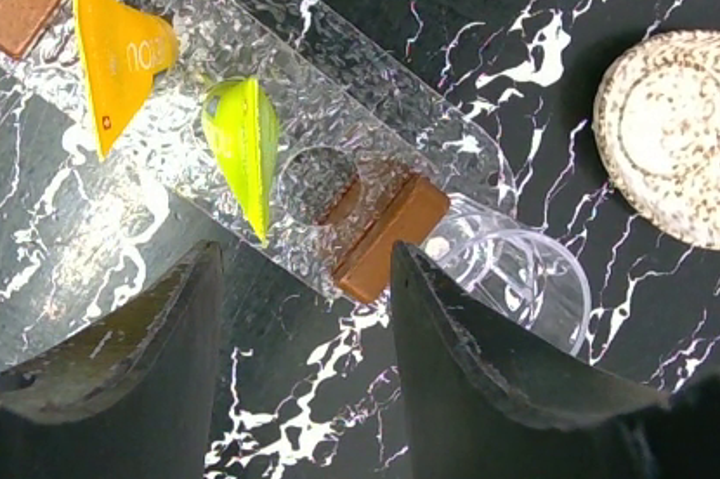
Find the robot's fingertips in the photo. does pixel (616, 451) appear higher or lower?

In the photo, pixel (616, 451) appears lower than the robot's fingertips.

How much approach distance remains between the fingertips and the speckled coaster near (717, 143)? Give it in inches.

Still 7.1 inches.

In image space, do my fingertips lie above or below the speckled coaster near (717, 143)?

The fingertips appear below the speckled coaster near (717, 143) in the image.

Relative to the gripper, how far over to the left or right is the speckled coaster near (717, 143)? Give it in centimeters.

Close to 23.2 centimeters to the right.

